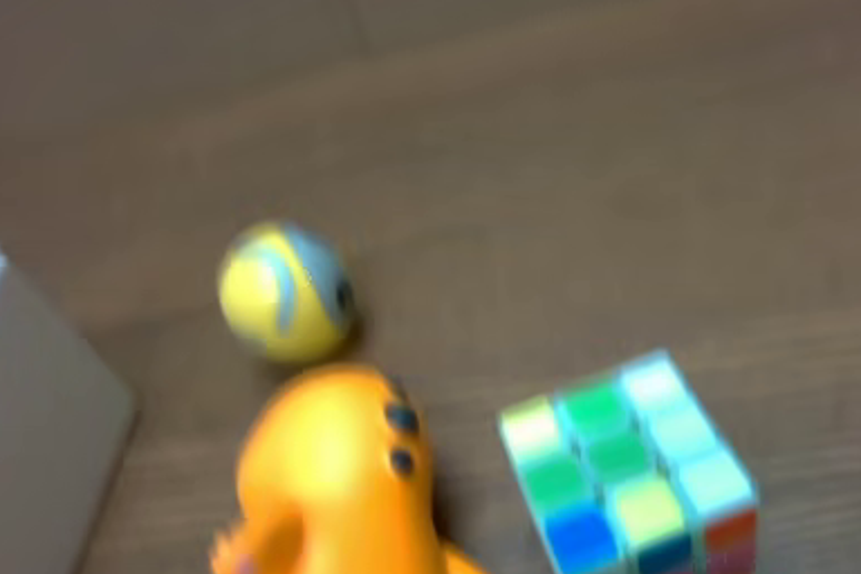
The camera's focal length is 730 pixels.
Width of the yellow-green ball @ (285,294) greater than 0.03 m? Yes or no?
Yes

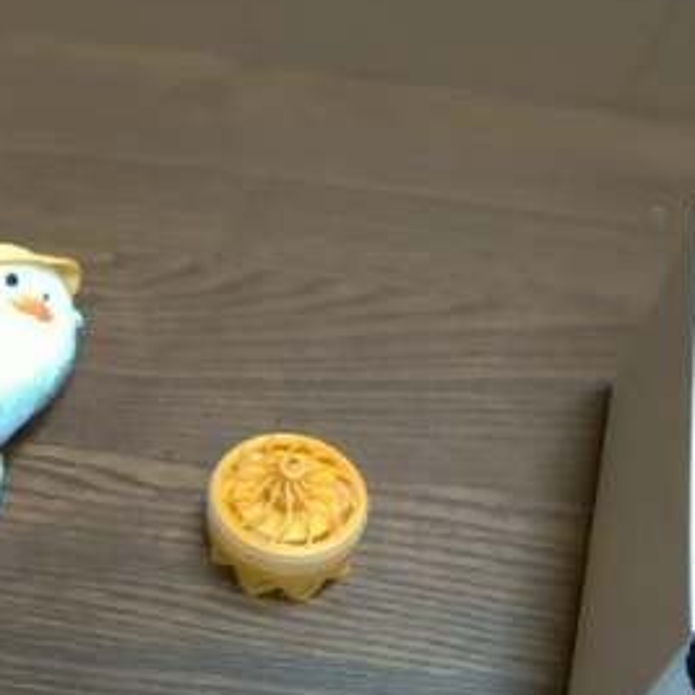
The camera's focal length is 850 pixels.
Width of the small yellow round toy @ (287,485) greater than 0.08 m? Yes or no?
No

